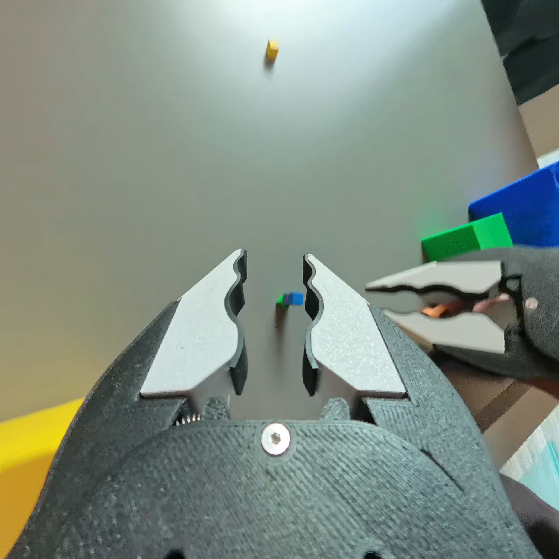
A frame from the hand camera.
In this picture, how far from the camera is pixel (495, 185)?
38.8cm

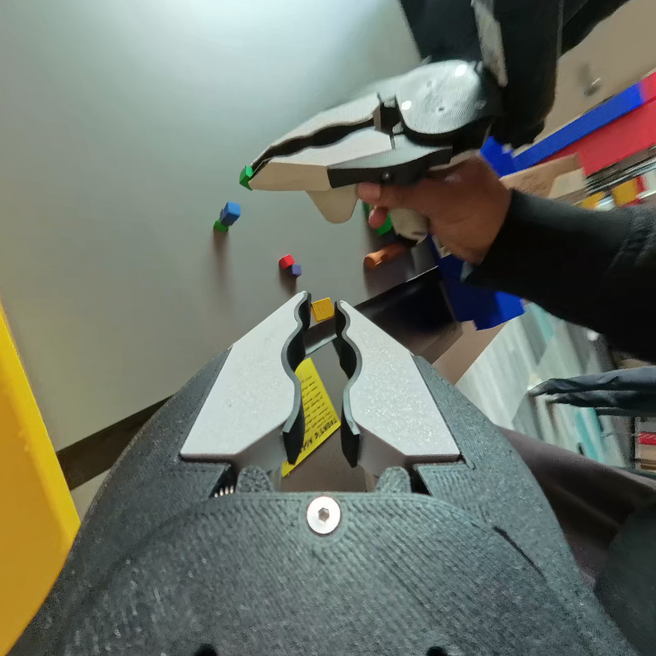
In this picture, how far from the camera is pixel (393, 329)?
36.9cm

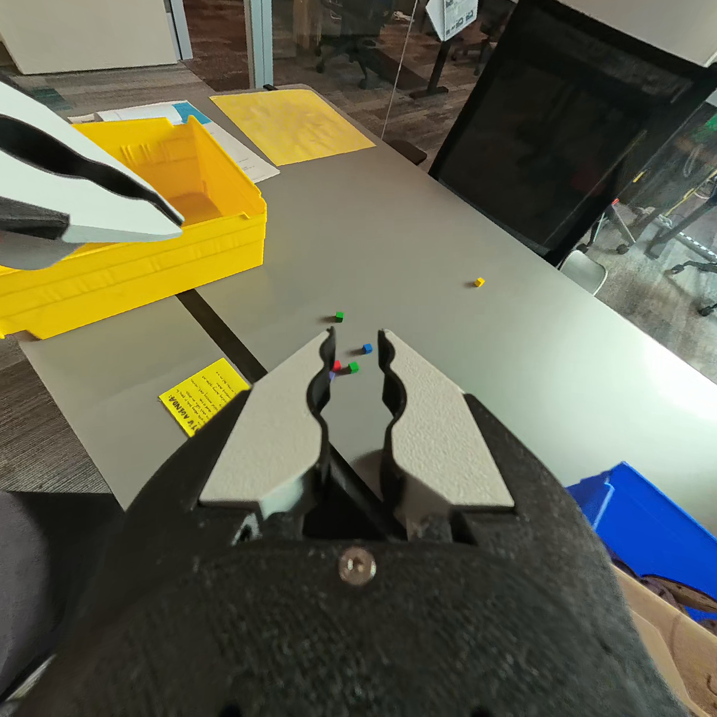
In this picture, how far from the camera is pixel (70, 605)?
30.3cm

